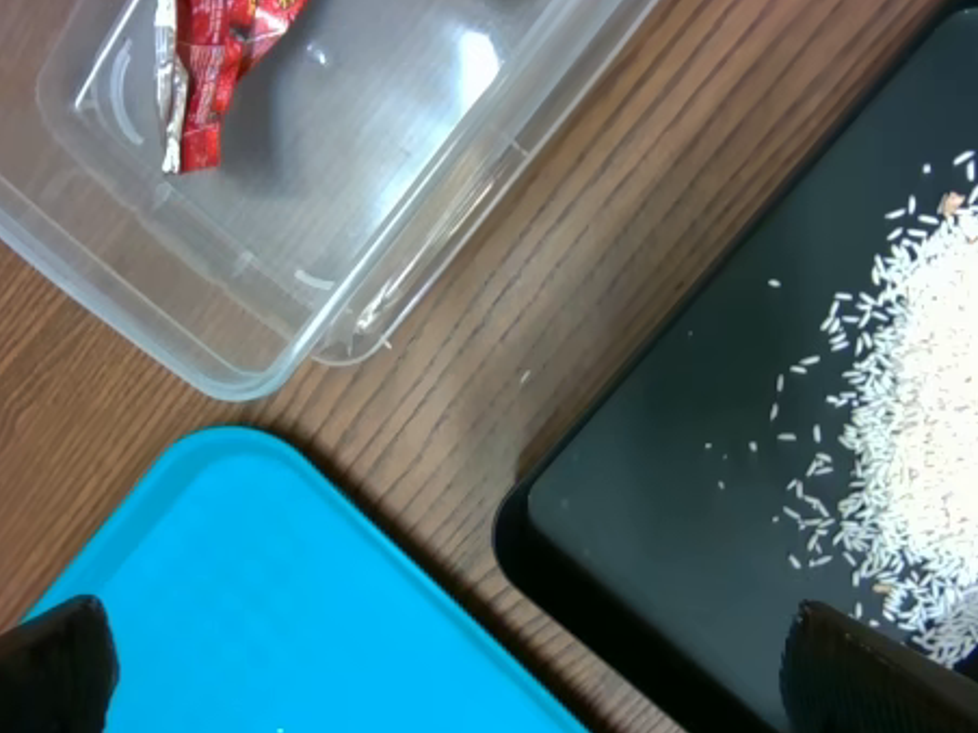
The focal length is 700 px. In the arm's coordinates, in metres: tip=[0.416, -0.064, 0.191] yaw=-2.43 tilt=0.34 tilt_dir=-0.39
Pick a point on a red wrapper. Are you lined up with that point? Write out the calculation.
Red wrapper: pixel (226, 72)
Going straight down, the gripper lands at: (523, 404)
Error right in the image: about -0.109 m
Error up in the image: about 0.126 m
Image right, in the arm's axes = (cos(yaw), sin(yaw)) = (cos(-2.43), sin(-2.43)) = (-0.757, -0.653)
Image up, in the arm's axes = (-sin(yaw), cos(yaw)) = (0.653, -0.757)
Move = error right * image right + error up * image up = -0.109 * (-0.757, -0.653) + 0.126 * (0.653, -0.757) = (0.165, -0.024) m
New position = tip + move = (0.416, -0.064) + (0.165, -0.024) = (0.581, -0.088) m
Length of the move = sqrt(0.165^2 + (-0.024)^2) = 0.167 m
Lined up (within 0.02 m)? 0.167 >= 0.02, so no
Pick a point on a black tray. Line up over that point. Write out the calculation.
Black tray: pixel (708, 491)
Going straight down, the gripper lands at: (523, 404)
Error right in the image: about 0.074 m
Error up in the image: about -0.032 m
Image right, in the arm's axes = (cos(yaw), sin(yaw)) = (cos(-2.43), sin(-2.43)) = (-0.757, -0.653)
Image up, in the arm's axes = (-sin(yaw), cos(yaw)) = (0.653, -0.757)
Move = error right * image right + error up * image up = 0.074 * (-0.757, -0.653) + (-0.032) * (0.653, -0.757) = (-0.077, -0.024) m
New position = tip + move = (0.416, -0.064) + (-0.077, -0.024) = (0.339, -0.088) m
Length of the move = sqrt((-0.077)^2 + (-0.024)^2) = 0.081 m
Already lined up (within 0.02 m)? 0.081 >= 0.02, so no
